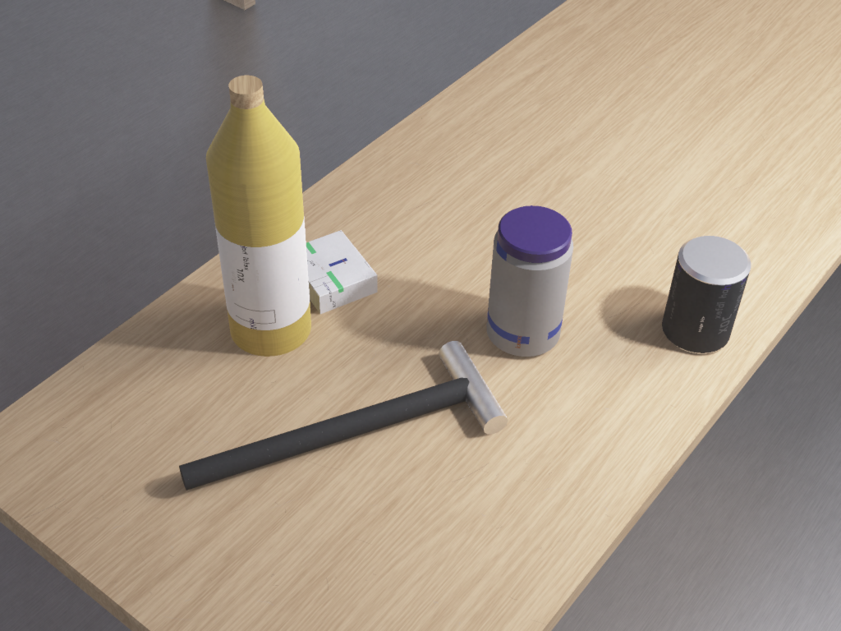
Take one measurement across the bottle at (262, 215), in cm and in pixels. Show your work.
Physical size ≈ 8.6 cm
Edge pixels: (214, 219), (303, 212)
Size in pixels = sqrt((303 - 214)^2 + (219 - 212)^2) = 89 px
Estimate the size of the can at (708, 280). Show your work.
Physical size ≈ 12.5 cm
Edge pixels: (688, 350), (721, 237)
Size in pixels = sqrt((721 - 688)^2 + (350 - 237)^2) = 118 px
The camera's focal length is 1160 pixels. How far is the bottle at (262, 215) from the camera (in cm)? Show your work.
Depth = focal length * physical size / size in pixels = 1160 * 8.6 / 89 = 112.1 cm
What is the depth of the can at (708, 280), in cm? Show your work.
Depth = focal length * physical size / size in pixels = 1160 * 12.5 / 118 = 122.9 cm
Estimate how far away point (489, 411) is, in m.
1.148
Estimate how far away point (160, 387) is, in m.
1.196
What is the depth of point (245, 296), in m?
1.170
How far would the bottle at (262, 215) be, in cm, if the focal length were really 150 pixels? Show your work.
Depth = focal length * physical size / size in pixels = 150 * 8.6 / 89 = 14.5 cm
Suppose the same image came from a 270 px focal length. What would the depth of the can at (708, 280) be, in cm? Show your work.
Depth = focal length * physical size / size in pixels = 270 * 12.5 / 118 = 28.6 cm
